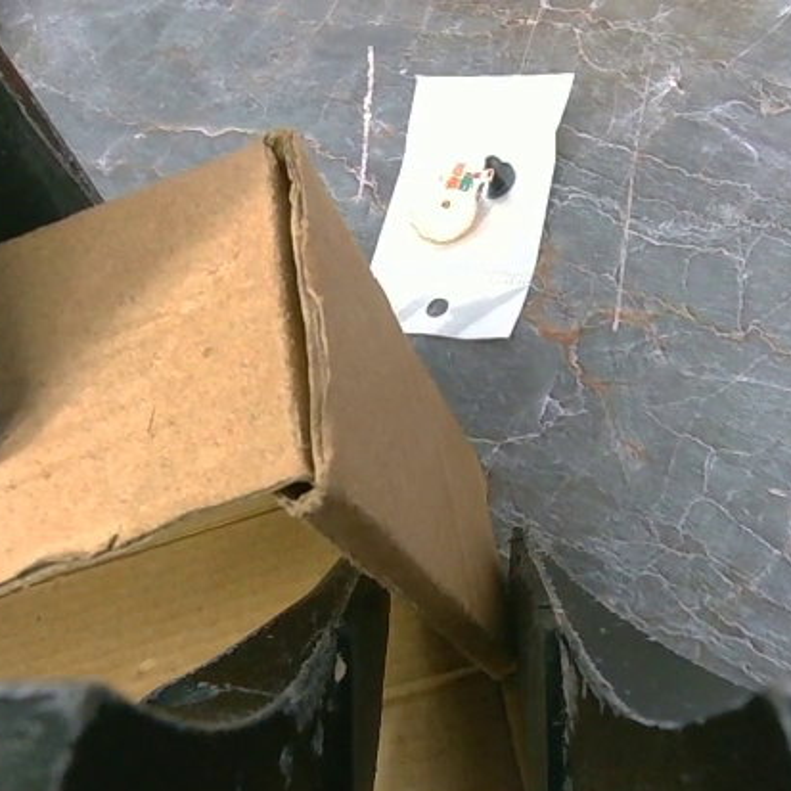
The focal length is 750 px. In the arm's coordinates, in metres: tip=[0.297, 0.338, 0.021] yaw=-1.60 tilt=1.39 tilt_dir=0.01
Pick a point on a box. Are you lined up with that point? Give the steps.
Box: pixel (225, 420)
Where the gripper would land if lowered straight down: (446, 552)
Offset right in the picture ≈ -0.003 m
Offset up in the picture ≈ -0.016 m (measured parallel to the ground, though from here the point appears above the landing spot)
Picture right, in the arm's axes = (cos(yaw), sin(yaw)) = (cos(-1.60), sin(-1.60)) = (-0.029, -1.000)
Picture up, in the arm's axes = (-sin(yaw), cos(yaw)) = (1.000, -0.029)
Move = offset right · picture right + offset up · picture up = -0.003 · (-0.029, -1.000) + (-0.016) · (1.000, -0.029) = (-0.016, 0.003) m
Goal = tip + move = (0.297, 0.338) + (-0.016, 0.003) = (0.281, 0.341) m
Distance to move = √((-0.016)² + 0.003²) = 0.016 m
Lined up (within 0.02 m)? 0.016 < 0.02, so yes
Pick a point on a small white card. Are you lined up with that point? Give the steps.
Small white card: pixel (464, 288)
Where the gripper would land if lowered straight down: (446, 552)
Offset right in the picture ≈ 0.004 m
Offset up in the picture ≈ 0.072 m
Picture right, in the arm's axes = (cos(yaw), sin(yaw)) = (cos(-1.60), sin(-1.60)) = (-0.029, -1.000)
Picture up, in the arm's axes = (-sin(yaw), cos(yaw)) = (1.000, -0.029)
Move = offset right · picture right + offset up · picture up = 0.004 · (-0.029, -1.000) + 0.072 · (1.000, -0.029) = (0.072, -0.006) m
Goal = tip + move = (0.297, 0.338) + (0.072, -0.006) = (0.369, 0.332) m
Distance to move = √(0.072² + (-0.006)²) = 0.072 m
Lined up (within 0.02 m)? 0.072 ≥ 0.02, so no
